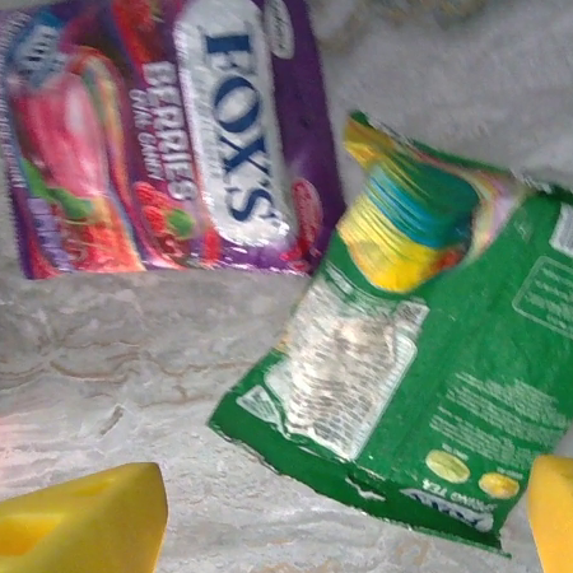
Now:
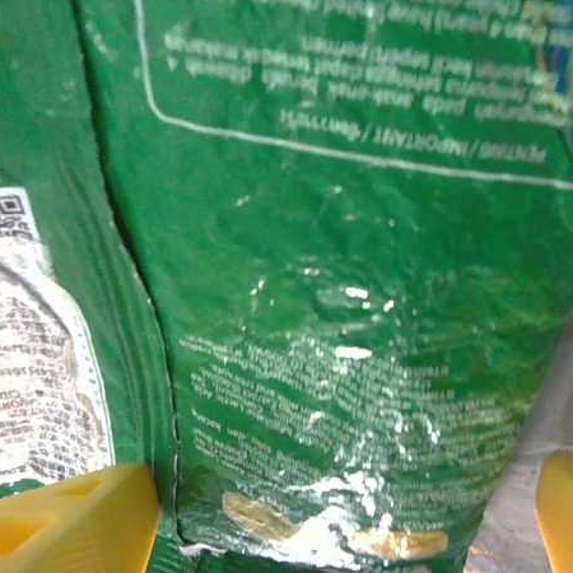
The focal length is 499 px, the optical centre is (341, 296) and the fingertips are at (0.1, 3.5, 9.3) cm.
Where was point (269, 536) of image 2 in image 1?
[445, 474]
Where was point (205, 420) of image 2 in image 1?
[444, 411]
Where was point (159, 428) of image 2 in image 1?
[412, 414]
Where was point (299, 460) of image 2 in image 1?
[486, 431]
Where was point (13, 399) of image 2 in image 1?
[340, 387]
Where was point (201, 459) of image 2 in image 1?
[428, 431]
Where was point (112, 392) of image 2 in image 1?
[398, 394]
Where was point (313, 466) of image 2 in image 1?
[491, 434]
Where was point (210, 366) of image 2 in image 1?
[461, 387]
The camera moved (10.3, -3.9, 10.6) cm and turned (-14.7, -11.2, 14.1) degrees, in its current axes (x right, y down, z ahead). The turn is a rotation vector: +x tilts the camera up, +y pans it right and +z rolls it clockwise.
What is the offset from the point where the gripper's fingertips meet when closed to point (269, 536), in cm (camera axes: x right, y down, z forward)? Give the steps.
Same point in image 1: (445, 474)
Lens distortion: small
Without the rotation = (445, 474) rotated by (14.7, 11.2, -14.1) degrees = (570, 304)
Shift in x = 570 - 269 = 301 px
Pixels from centre = 570 - 341 = 229 px
Depth = (focal length × move right - pixels from centre × move ahead) / shift = (499 × 10.3 - 229 × 10.6) / 301 = (5139.7 - 2427.4) / 301 = 2712.3 / 301 = 9.0 cm
Right of the camera = (x - centre x) × depth / focal length = (269 - 341) × 9.0 / 499 = -1.3 cm
Down from the camera = (y - centre y) × depth / focal length = (536 - 296) × 9.0 / 499 = 4.3 cm
Offset = (right, down, depth) - fingertips = (-1.3, 4.3, 9.0) - (0.1, 3.5, 9.3) = (-1.4, 0.8, -0.3) cm
Between the fingers? yes
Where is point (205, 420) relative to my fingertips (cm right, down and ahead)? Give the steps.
Same point in image 1: (444, 411)
Lens distortion: small
Without the rotation = (444, 411) rotated by (14.7, 11.2, -14.1) degrees = (558, 243)
Shift in x = 558 - 205 = 353 px
Pixels from centre = 558 - 341 = 217 px
Depth = (focal length × move right - pixels from centre × move ahead) / shift = (499 × 10.3 - 217 × 10.6) / 353 = (5139.7 - 2300.2) / 353 = 2839.5 / 353 = 8.0 cm
Right of the camera = (x - centre x) × depth / focal length = (205 - 341) × 8.0 / 499 = -2.2 cm
Down from the camera = (y - centre y) × depth / focal length = (420 - 296) × 8.0 / 499 = 2.0 cm
Offset = (right, down, depth) - fingertips = (-2.2, 2.0, 8.0) - (0.1, 3.5, 9.3) = (-2.3, -1.5, -1.3) cm
Between the fingers? no
